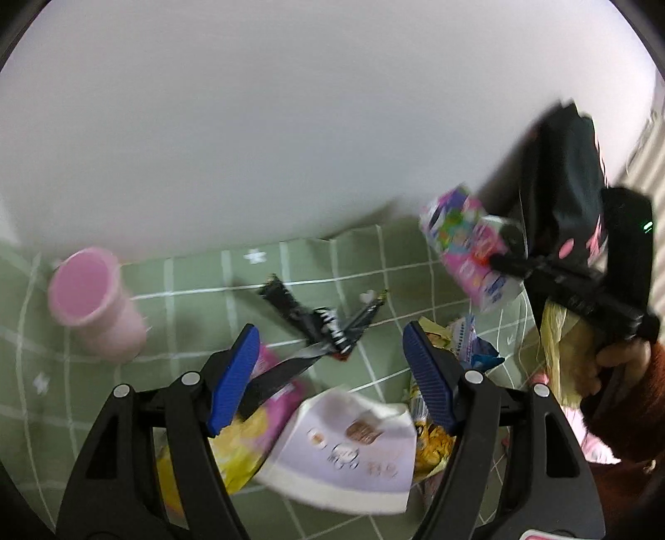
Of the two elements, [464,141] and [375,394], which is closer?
[375,394]

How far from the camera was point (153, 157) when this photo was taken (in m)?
0.128

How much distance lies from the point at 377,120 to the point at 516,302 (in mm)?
282

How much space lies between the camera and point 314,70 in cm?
12.6

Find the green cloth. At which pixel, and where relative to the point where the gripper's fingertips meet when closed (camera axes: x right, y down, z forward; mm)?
[200, 287], offset (-104, -18, 55)

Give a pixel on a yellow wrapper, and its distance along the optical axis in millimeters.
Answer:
[243, 449], 122 millimeters

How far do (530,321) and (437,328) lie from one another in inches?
7.30

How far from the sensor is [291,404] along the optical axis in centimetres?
15.6

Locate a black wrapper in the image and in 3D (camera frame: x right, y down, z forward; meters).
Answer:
(316, 322), at (-0.010, 0.042, 0.188)

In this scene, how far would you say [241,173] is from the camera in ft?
0.556

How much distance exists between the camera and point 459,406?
6.5cm

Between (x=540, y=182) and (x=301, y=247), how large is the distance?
320 mm

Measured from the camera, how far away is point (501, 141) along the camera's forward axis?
0.229m

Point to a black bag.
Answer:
(570, 179)

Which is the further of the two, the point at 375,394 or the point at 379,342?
the point at 379,342

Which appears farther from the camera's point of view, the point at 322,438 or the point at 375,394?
the point at 375,394

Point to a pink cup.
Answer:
[94, 301]

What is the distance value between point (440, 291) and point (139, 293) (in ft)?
0.960

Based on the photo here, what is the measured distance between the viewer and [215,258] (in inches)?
7.84

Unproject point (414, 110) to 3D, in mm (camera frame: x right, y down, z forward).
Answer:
(69, -127, 172)

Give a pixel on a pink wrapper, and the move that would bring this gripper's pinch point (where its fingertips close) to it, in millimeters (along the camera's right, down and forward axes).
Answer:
(282, 408), offset (-31, 61, 20)

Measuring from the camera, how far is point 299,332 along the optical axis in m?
0.199

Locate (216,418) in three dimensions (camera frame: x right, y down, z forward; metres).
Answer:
(-0.034, 0.046, 0.062)
